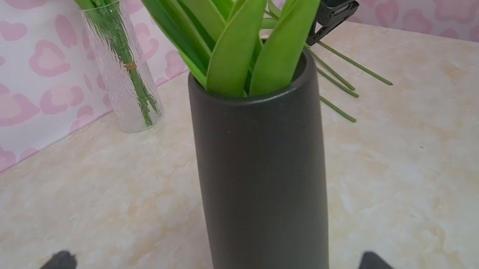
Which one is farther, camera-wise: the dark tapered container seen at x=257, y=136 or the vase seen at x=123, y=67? vase
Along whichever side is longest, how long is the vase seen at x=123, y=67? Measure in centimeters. 19.4
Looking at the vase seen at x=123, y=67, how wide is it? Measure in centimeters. 7.0
